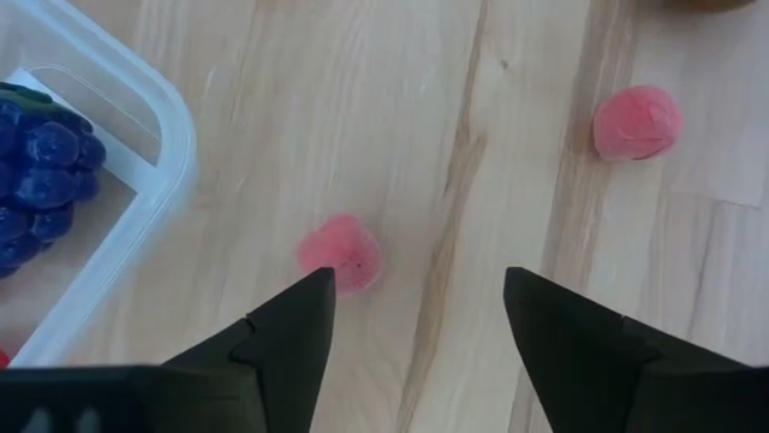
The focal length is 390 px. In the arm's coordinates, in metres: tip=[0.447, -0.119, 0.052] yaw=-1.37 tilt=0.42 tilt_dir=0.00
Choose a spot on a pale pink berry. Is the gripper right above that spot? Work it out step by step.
Pale pink berry: pixel (340, 254)
Going straight down, the gripper lands at: (401, 274)
Gap right in the picture ≈ -0.025 m
Gap up in the picture ≈ 0.008 m
Picture right, in the arm's axes = (cos(yaw), sin(yaw)) = (cos(-1.37), sin(-1.37)) = (0.199, -0.980)
Picture up, in the arm's axes = (-sin(yaw), cos(yaw)) = (0.980, 0.199)
Move = gap right × picture right + gap up × picture up = -0.025 × (0.199, -0.980) + 0.008 × (0.980, 0.199) = (0.003, 0.026) m
New position = tip + move = (0.447, -0.119) + (0.003, 0.026) = (0.450, -0.093) m
Length of the move = √(0.003² + 0.026²) = 0.026 m
Lined up (within 0.02 m)? 0.026 ≥ 0.02, so no
